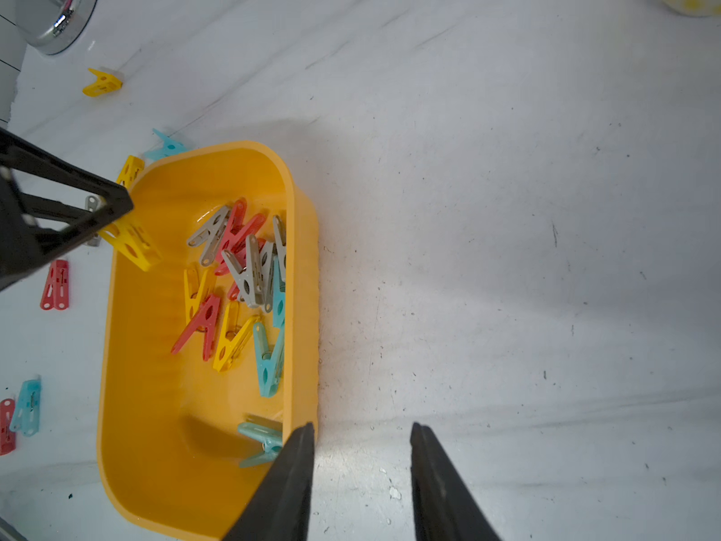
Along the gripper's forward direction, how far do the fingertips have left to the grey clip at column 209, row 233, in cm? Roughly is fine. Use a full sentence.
The forward offset of the grey clip at column 209, row 233 from the gripper's fingertips along the tool axis is 20 cm.

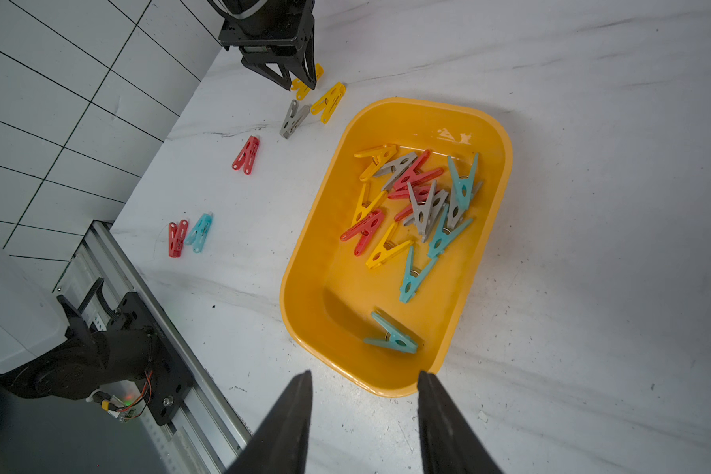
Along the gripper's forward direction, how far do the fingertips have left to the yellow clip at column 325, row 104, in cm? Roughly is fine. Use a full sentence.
The forward offset of the yellow clip at column 325, row 104 from the gripper's fingertips along the tool axis is 36 cm.

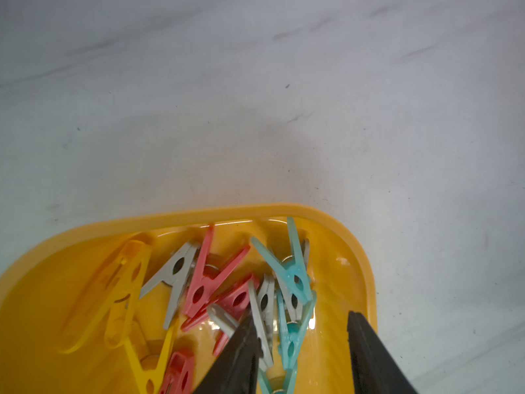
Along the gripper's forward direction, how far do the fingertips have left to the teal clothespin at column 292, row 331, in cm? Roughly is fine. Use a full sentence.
The forward offset of the teal clothespin at column 292, row 331 from the gripper's fingertips along the tool axis is 4 cm.

